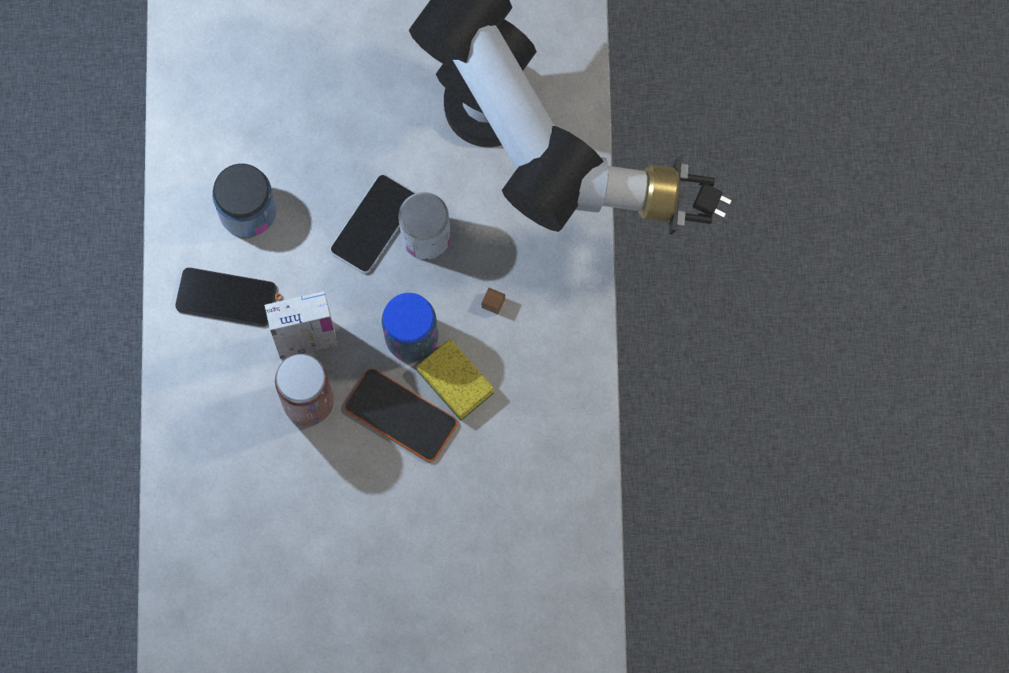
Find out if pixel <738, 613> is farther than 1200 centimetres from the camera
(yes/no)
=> No.
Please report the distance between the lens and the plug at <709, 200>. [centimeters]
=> 403 centimetres.
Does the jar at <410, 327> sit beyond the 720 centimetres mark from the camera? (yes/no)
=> No.
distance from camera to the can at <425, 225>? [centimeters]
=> 415 centimetres.
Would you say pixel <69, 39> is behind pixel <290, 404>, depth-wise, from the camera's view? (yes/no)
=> Yes.
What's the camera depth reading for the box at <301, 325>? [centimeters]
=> 406 centimetres.
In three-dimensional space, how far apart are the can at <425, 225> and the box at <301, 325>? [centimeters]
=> 24 centimetres.
